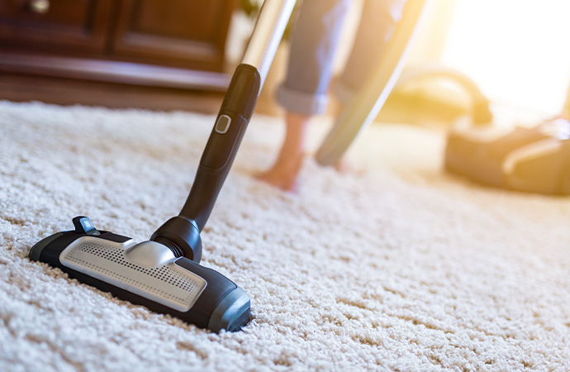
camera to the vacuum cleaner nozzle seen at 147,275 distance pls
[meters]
I'd estimate 0.987 m.
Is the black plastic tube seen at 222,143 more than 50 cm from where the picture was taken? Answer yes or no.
yes
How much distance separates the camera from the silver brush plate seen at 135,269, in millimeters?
Roughly 992 mm from the viewpoint.
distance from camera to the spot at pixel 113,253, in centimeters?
Depth: 100.9 cm.
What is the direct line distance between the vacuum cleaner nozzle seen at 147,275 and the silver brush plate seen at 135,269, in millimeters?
It comes to 16 mm.
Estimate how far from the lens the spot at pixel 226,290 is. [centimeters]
About 98.7 cm from the camera.
